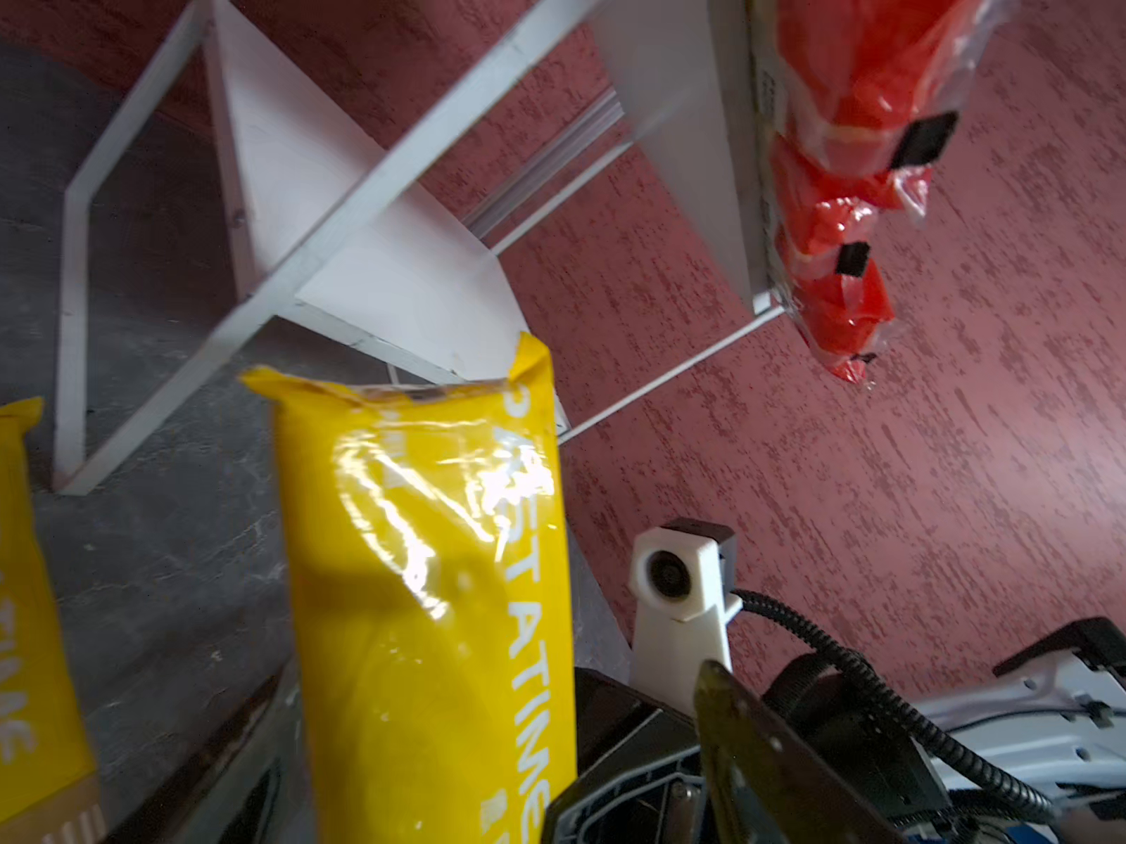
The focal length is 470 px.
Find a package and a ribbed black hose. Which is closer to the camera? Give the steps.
Package: pixel (416, 472), depth: about 10.8 cm
Ribbed black hose: pixel (894, 713), depth: about 21.7 cm
Comparison: 10.8 < 21.7
Closer: package
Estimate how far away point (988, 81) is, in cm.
58.3
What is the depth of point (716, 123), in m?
0.195
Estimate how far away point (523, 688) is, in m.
0.131
